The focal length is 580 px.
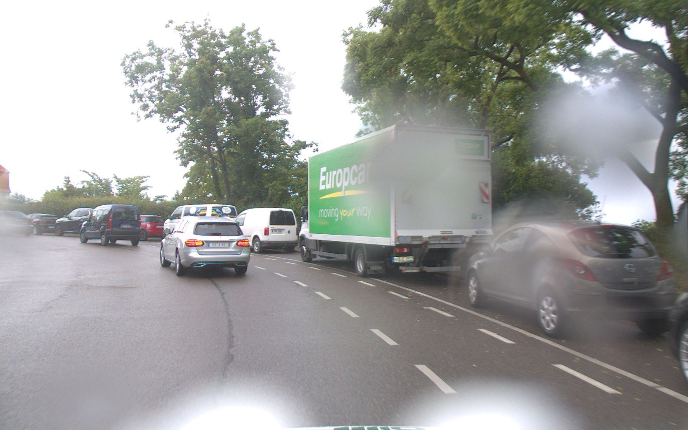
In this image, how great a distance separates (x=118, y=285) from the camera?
508 inches

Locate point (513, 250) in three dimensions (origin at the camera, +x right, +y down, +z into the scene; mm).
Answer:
(2718, 613, 9597)

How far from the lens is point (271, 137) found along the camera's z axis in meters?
31.3

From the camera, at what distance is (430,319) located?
883 cm

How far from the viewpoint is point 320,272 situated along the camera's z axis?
51.8ft

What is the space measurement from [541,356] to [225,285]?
8576mm

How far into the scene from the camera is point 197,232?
13.9 meters

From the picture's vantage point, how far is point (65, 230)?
122 feet

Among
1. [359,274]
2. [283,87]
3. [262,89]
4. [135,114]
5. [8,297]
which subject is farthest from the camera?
[135,114]

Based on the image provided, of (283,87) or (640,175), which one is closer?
(640,175)

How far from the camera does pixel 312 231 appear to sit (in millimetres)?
18100

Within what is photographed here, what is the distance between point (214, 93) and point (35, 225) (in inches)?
505

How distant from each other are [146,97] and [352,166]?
26.0 m

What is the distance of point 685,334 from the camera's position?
5.40 metres

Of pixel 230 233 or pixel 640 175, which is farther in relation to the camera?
pixel 640 175

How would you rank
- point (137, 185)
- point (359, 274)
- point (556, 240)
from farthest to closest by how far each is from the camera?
point (137, 185)
point (359, 274)
point (556, 240)

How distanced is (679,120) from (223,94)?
3017 cm

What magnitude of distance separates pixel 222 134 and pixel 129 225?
388 inches

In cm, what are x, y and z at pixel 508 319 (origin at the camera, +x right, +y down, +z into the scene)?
(245, 159, 896)

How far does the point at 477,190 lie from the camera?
13.4 m

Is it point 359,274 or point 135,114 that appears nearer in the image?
point 359,274

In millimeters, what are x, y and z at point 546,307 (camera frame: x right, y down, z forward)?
(2650, 1226, 7766)

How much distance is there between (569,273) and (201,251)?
8.86 metres
